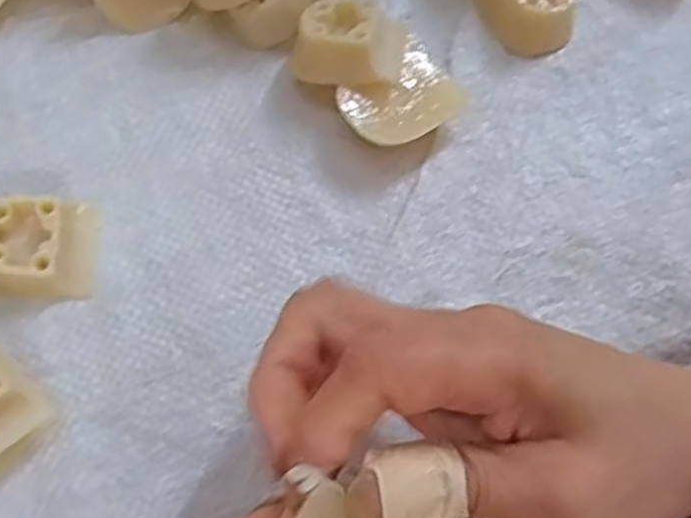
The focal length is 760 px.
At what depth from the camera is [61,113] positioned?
0.297 m

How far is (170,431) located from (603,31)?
24.2 cm

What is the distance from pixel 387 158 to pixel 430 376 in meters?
0.146

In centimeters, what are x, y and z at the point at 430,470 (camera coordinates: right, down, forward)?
(2.0, 5.1, 18.2)

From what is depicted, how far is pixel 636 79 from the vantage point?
0.328 m

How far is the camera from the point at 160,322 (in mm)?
274

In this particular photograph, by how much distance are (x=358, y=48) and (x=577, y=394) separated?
161 mm

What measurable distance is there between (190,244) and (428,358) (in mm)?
137

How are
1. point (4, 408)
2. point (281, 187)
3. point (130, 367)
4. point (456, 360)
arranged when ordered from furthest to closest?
1. point (281, 187)
2. point (130, 367)
3. point (4, 408)
4. point (456, 360)

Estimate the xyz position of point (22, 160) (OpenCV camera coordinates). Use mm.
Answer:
(-126, -38, 289)

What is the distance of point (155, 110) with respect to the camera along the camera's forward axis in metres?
0.301

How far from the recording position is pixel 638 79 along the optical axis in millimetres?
328

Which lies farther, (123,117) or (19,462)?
(123,117)

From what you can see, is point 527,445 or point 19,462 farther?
point 19,462

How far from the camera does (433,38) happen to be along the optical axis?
0.324 m

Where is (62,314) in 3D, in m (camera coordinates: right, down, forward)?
(-0.105, 0.020, 0.273)

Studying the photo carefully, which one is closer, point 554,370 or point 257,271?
point 554,370

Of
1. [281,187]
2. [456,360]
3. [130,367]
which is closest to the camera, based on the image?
[456,360]

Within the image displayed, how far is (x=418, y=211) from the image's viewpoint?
0.297 m

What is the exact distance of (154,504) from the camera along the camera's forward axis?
252 mm

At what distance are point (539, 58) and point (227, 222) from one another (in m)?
0.148

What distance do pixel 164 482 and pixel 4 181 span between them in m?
0.131

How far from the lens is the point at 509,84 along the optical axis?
320 mm
